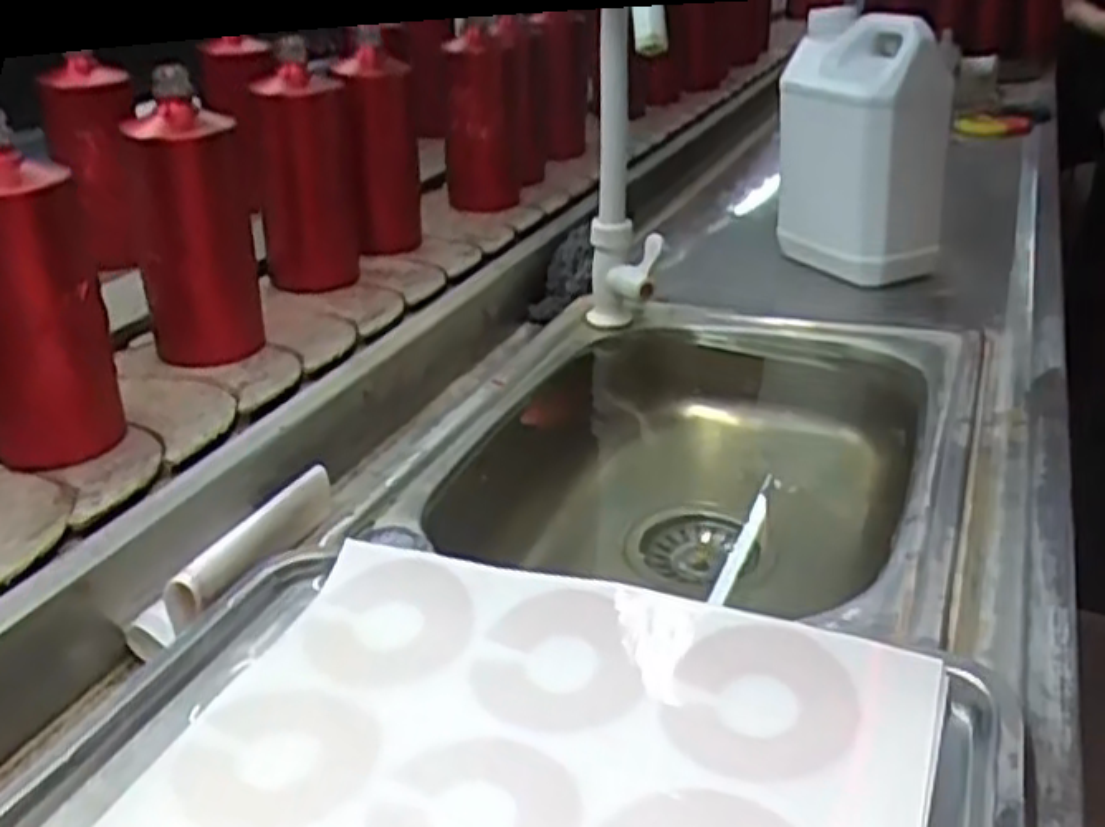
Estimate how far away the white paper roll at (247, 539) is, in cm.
59.8
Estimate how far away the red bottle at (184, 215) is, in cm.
81.2
